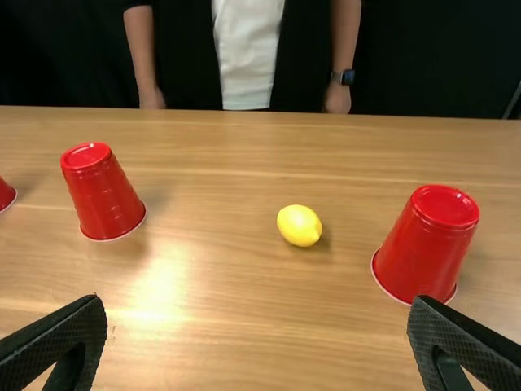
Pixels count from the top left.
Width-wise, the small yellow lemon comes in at 52 mm.
